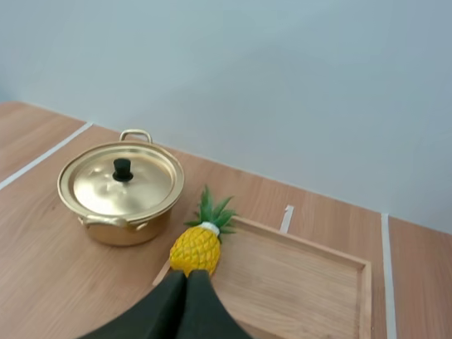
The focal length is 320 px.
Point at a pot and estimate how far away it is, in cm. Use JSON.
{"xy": [122, 187], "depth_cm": 43.2}
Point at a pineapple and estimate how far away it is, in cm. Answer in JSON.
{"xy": [196, 251], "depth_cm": 38.2}
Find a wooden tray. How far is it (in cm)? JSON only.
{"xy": [298, 293], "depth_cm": 42.1}
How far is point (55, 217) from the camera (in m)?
0.478
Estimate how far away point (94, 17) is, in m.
0.534
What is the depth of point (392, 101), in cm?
46.0
